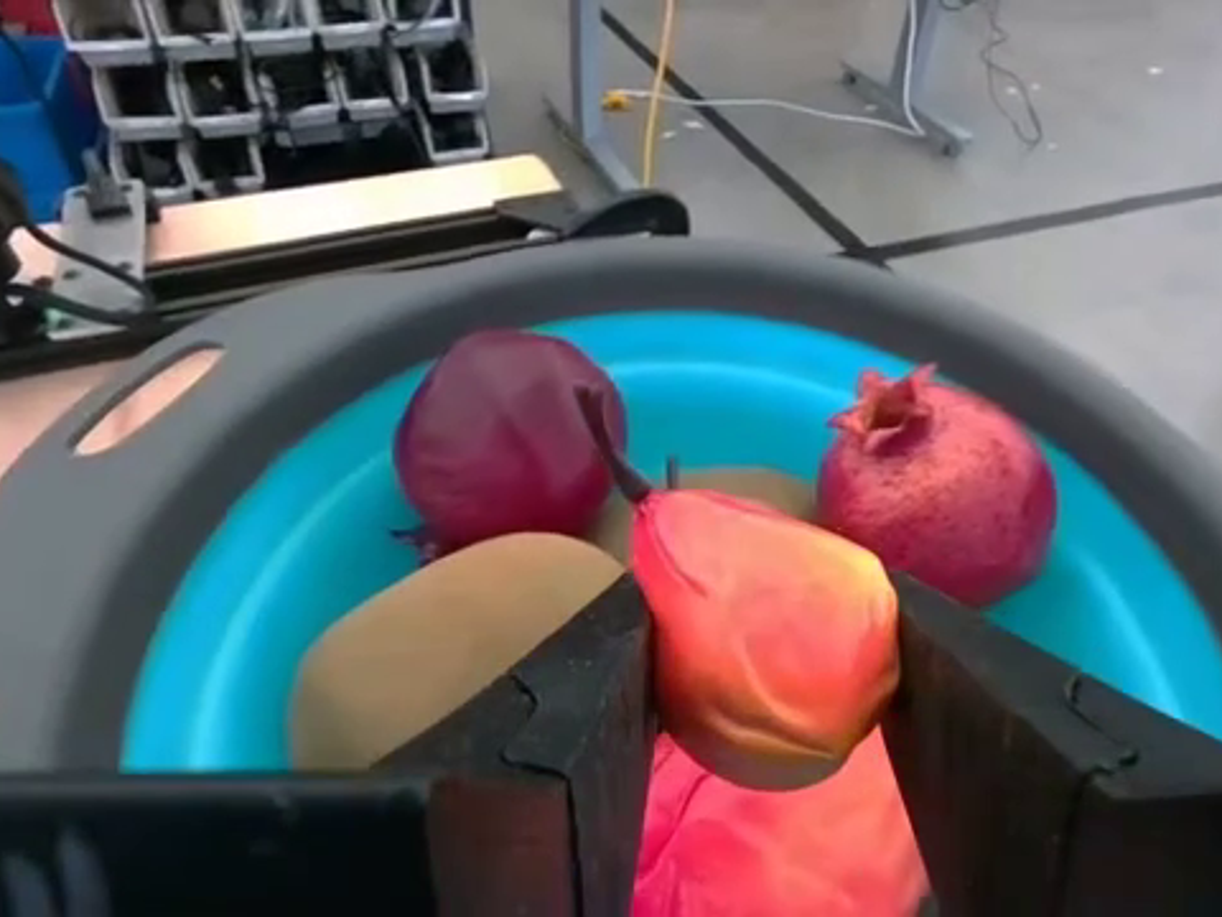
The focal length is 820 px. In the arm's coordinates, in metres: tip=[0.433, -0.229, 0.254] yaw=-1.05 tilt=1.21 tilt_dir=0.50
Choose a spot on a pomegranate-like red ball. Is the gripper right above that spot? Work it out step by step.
Pomegranate-like red ball: at (933, 482)
Where the gripper would land: (755, 597)
Gap right in the image ≈ 0.037 m
Gap up in the image ≈ 0.040 m
Image right, in the arm's axes = (cos(yaw), sin(yaw)) = (cos(-1.05), sin(-1.05)) = (0.498, -0.867)
Image up, in the arm's axes = (-sin(yaw), cos(yaw)) = (0.867, 0.498)
Move = gap right * image right + gap up * image up = 0.037 * (0.498, -0.867) + 0.040 * (0.867, 0.498) = (0.053, -0.012) m
New position = tip + move = (0.433, -0.229) + (0.053, -0.012) = (0.486, -0.241) m
Length of the move = sqrt(0.053^2 + (-0.012)^2) = 0.054 m
Lined up (within 0.02 m)? 0.054 >= 0.02, so no
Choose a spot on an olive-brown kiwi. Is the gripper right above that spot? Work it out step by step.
Olive-brown kiwi: at (436, 661)
Where the gripper would land: (755, 597)
Gap right in the image ≈ -0.047 m
Gap up in the image ≈ 0.004 m
Image right, in the arm's axes = (cos(yaw), sin(yaw)) = (cos(-1.05), sin(-1.05)) = (0.498, -0.867)
Image up, in the arm's axes = (-sin(yaw), cos(yaw)) = (0.867, 0.498)
Move = gap right * image right + gap up * image up = -0.047 * (0.498, -0.867) + 0.004 * (0.867, 0.498) = (-0.020, 0.043) m
New position = tip + move = (0.433, -0.229) + (-0.020, 0.043) = (0.413, -0.186) m
Length of the move = sqrt((-0.020)^2 + 0.043^2) = 0.047 m
Lined up (within 0.02 m)? 0.047 >= 0.02, so no
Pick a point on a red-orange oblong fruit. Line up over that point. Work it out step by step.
Red-orange oblong fruit: at (762, 625)
Where the gripper would land: (755, 597)
Gap right in the image ≈ -0.003 m
Gap up in the image ≈ -0.017 m
Image right, in the arm's axes = (cos(yaw), sin(yaw)) = (cos(-1.05), sin(-1.05)) = (0.498, -0.867)
Image up, in the arm's axes = (-sin(yaw), cos(yaw)) = (0.867, 0.498)
Move = gap right * image right + gap up * image up = -0.003 * (0.498, -0.867) + (-0.017) * (0.867, 0.498) = (-0.016, -0.006) m
New position = tip + move = (0.433, -0.229) + (-0.016, -0.006) = (0.417, -0.235) m
Length of the move = sqrt((-0.016)^2 + (-0.006)^2) = 0.017 m
Lined up before moving (within 0.02 m)? 0.017 < 0.02, so yes
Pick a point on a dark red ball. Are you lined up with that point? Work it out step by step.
Dark red ball: at (497, 436)
Where the gripper would land: (755, 597)
Gap right in the image ≈ -0.043 m
Gap up in the image ≈ 0.045 m
Image right, in the arm's axes = (cos(yaw), sin(yaw)) = (cos(-1.05), sin(-1.05)) = (0.498, -0.867)
Image up, in the arm's axes = (-sin(yaw), cos(yaw)) = (0.867, 0.498)
Move = gap right * image right + gap up * image up = -0.043 * (0.498, -0.867) + 0.045 * (0.867, 0.498) = (0.018, 0.060) m
New position = tip + move = (0.433, -0.229) + (0.018, 0.060) = (0.451, -0.169) m
Length of the move = sqrt(0.018^2 + 0.060^2) = 0.063 m
Lined up (within 0.02 m)? 0.063 >= 0.02, so no
